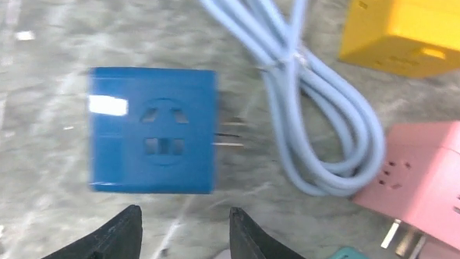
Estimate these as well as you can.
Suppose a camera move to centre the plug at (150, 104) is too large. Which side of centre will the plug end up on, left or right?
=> Right
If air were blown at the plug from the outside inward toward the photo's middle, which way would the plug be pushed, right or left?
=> Right
